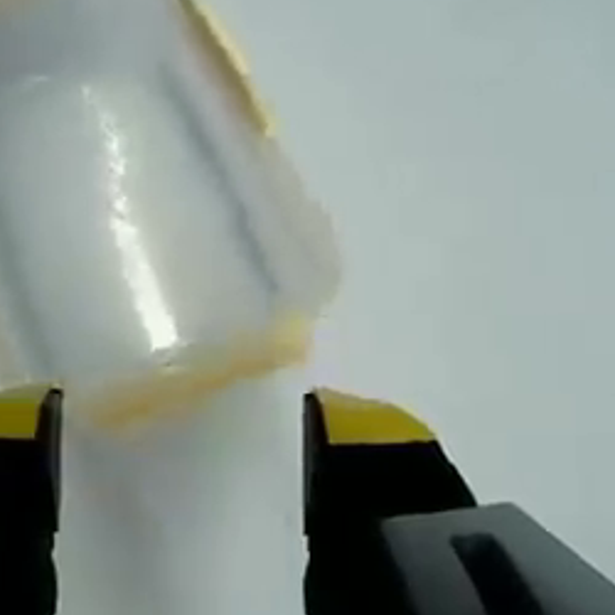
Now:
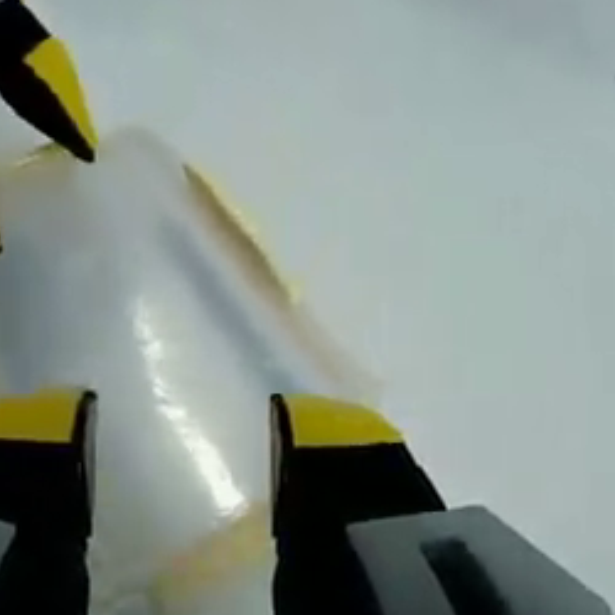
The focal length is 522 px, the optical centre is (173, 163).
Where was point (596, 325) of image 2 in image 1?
[410, 171]
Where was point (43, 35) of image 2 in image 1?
moved
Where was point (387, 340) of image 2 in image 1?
[169, 112]
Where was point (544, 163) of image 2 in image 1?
[418, 6]
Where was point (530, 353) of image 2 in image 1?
[317, 168]
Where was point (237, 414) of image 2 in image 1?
[15, 146]
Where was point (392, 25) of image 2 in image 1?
out of view
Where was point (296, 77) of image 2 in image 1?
out of view
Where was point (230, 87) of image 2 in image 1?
out of view
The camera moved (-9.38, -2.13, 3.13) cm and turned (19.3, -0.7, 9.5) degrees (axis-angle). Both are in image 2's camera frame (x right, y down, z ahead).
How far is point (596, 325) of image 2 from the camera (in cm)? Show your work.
In image 1: (410, 171)
Lens distortion: too large to triangulate
Depth ≈ 19.4 cm
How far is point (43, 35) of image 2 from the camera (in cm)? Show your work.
In image 1: it moved, so can't triangulate
Depth ≈ 18.9 cm
